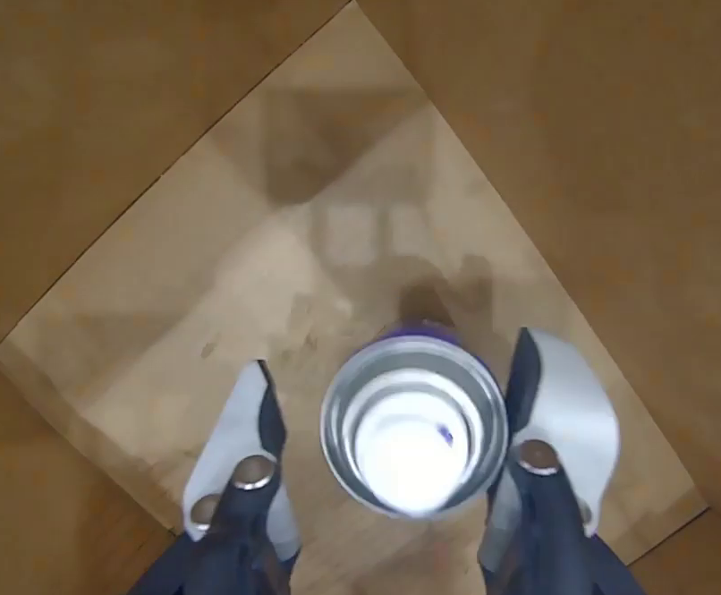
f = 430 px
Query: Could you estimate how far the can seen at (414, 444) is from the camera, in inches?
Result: roughly 3.6in
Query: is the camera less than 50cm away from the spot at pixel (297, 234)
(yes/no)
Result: yes
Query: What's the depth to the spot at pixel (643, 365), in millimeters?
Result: roughly 160mm
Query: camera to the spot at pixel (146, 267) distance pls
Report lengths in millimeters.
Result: roughly 199mm
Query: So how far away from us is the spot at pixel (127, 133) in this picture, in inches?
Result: roughly 6.0in
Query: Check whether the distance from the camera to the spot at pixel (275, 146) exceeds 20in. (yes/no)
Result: no
